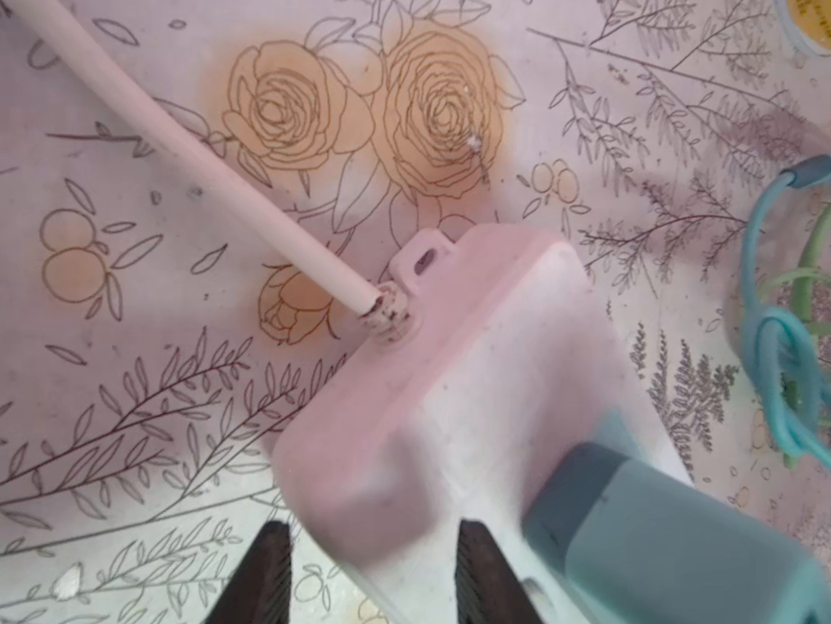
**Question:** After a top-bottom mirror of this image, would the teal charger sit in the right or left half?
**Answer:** right

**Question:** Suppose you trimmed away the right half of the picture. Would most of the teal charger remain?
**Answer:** no

